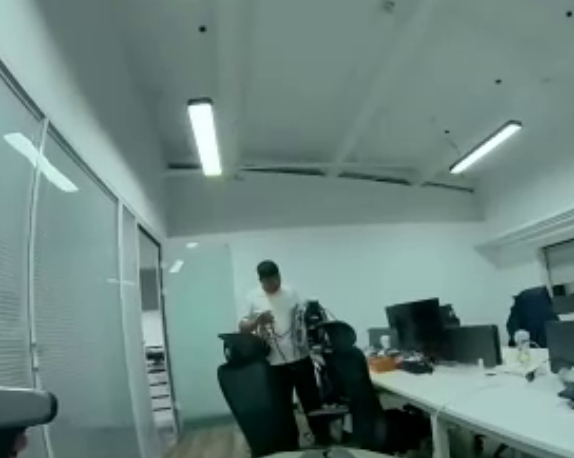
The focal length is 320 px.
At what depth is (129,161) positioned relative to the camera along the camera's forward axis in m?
3.07

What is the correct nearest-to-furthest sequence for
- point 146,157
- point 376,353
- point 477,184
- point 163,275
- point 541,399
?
1. point 541,399
2. point 376,353
3. point 146,157
4. point 163,275
5. point 477,184

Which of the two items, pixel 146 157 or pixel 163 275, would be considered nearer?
pixel 146 157

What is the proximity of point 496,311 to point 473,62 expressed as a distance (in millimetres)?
3783

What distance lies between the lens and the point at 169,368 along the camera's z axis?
3.57 meters

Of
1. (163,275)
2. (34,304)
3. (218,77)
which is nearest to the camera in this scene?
(34,304)

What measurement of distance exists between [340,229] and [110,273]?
10.386 feet

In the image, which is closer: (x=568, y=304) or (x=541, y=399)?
(x=541, y=399)

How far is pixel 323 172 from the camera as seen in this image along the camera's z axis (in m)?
4.93

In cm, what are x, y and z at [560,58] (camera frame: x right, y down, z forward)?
(264.5, -189.0, 245.1)

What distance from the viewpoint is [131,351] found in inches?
96.02

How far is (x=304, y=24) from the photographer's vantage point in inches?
103.55

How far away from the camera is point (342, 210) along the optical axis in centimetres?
476.8

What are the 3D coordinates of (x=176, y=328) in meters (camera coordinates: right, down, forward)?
(-1.412, 1.197, 3.811)

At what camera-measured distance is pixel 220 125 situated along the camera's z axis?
384.1cm

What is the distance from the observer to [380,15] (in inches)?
97.82

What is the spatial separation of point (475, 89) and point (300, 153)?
96.62 inches

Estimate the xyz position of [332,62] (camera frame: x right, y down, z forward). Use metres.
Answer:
(0.408, -1.655, 3.050)

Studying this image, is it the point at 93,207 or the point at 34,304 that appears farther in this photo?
the point at 93,207

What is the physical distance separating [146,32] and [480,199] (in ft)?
17.80

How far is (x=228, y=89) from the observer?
3.20 metres

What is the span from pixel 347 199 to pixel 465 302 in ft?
8.15

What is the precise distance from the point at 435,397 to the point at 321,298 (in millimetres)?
3075
